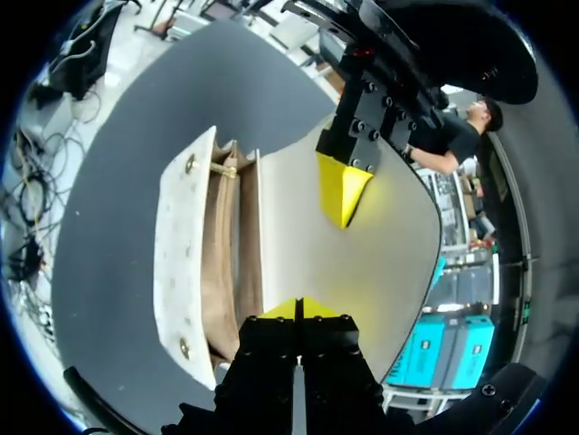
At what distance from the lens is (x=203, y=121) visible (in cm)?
25.1

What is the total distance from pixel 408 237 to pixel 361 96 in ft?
0.236

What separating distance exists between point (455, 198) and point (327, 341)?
2.955 meters

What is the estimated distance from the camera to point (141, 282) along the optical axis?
167mm

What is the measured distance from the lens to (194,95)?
0.773 ft

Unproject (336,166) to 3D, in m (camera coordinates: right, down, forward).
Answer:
(0.019, -0.029, 0.091)

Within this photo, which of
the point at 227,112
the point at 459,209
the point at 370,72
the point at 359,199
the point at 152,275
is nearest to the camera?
the point at 370,72

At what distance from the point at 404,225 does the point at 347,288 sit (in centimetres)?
5.0

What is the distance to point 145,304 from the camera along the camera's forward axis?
164 mm

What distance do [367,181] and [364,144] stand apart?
0.021 m

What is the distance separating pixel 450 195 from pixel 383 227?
2914mm

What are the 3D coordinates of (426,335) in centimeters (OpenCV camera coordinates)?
(60.2, 52.2, 64.7)

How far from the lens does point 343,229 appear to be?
0.112 meters

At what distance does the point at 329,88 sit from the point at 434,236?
114.05 inches

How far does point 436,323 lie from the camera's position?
0.641m

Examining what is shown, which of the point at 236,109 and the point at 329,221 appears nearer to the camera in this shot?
the point at 329,221

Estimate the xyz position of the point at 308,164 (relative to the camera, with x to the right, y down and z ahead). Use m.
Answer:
(0.007, -0.044, 0.135)

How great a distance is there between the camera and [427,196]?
0.074 meters

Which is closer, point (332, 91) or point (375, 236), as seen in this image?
point (375, 236)

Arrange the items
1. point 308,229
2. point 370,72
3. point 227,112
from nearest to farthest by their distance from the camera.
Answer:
point 370,72 → point 308,229 → point 227,112

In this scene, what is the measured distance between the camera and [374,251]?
0.097 metres

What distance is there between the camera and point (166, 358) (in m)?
0.163

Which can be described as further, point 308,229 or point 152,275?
point 152,275
